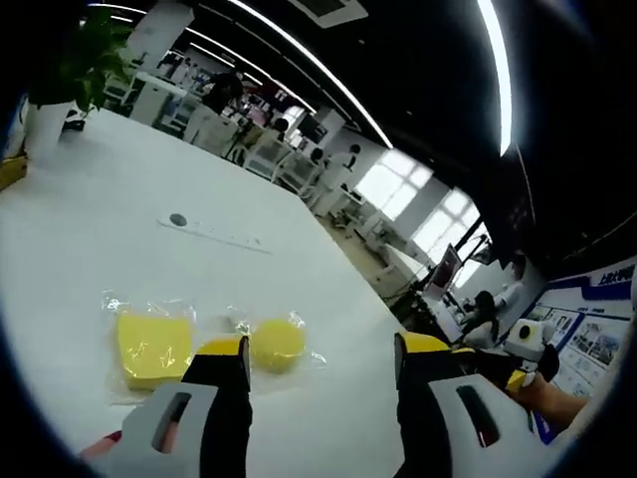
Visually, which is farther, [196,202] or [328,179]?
[328,179]

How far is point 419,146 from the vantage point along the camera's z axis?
13.471 ft

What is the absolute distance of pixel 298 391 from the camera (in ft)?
0.826

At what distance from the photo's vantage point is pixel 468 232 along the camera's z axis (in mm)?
847

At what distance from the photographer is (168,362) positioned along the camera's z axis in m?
0.137

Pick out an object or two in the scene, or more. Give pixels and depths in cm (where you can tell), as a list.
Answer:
- square block [149,346]
- white table [100,249]
- plant [70,70]
- round block [277,344]: 26.5 cm
- round cable grommet [177,219]

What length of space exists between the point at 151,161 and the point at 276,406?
0.661m

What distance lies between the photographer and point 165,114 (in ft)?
6.566

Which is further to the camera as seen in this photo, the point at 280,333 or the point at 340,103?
the point at 340,103

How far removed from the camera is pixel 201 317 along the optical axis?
0.252 meters

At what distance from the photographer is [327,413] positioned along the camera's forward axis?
241 mm

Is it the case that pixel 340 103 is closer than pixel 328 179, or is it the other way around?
pixel 328 179

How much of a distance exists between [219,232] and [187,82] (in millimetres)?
5522

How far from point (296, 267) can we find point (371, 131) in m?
6.513

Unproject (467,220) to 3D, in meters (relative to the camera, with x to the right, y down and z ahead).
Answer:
(3.345, -0.433, 4.028)

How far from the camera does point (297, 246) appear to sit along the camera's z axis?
67.4 cm

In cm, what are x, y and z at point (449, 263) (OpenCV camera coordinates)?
(57.4, 10.9, 82.7)

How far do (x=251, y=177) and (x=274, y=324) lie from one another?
802 mm
